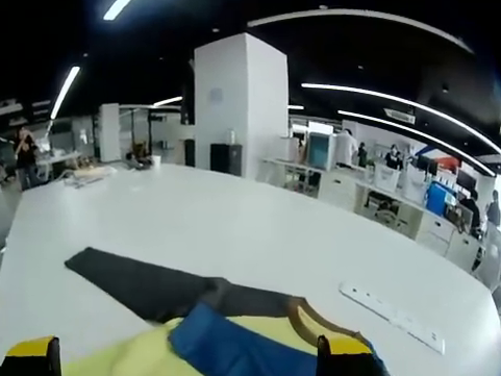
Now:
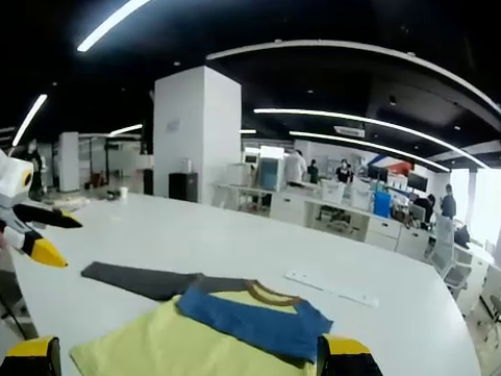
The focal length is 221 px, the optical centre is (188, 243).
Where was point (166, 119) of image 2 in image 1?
[207, 89]
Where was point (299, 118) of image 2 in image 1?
[348, 96]
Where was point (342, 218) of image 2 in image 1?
[389, 208]
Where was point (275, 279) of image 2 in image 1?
[329, 297]
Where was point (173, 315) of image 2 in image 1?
[161, 353]
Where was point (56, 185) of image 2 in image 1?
[97, 156]
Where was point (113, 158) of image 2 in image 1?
[156, 130]
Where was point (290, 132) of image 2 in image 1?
[338, 111]
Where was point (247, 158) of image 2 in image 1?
[294, 134]
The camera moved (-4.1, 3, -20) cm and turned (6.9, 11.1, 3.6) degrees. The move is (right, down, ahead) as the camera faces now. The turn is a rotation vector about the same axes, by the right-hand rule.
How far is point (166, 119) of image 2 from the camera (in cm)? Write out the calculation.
Same point in image 1: (207, 89)
Lens distortion: too large to triangulate
Estimated depth ≈ 306.2 cm
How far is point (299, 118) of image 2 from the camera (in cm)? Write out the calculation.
Same point in image 1: (348, 96)
Lens distortion: too large to triangulate
Estimated depth ≈ 486.3 cm
